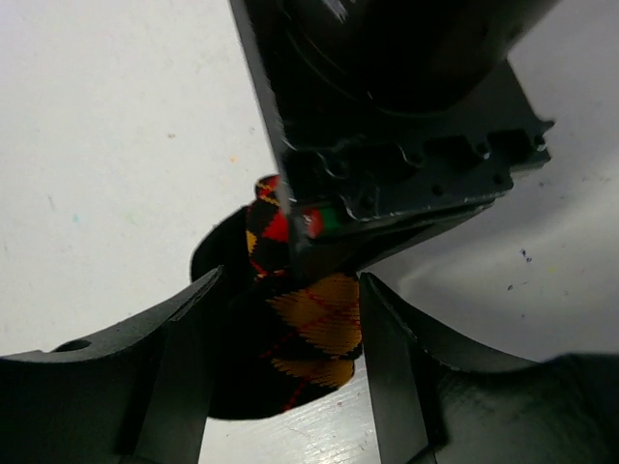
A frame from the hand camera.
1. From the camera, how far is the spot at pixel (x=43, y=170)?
0.311 metres.
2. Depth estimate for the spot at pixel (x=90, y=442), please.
0.062 metres.
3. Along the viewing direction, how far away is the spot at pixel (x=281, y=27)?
0.086 metres.
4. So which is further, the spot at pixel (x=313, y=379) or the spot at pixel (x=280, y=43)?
The spot at pixel (x=313, y=379).
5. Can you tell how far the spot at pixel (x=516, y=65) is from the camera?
0.179 metres.
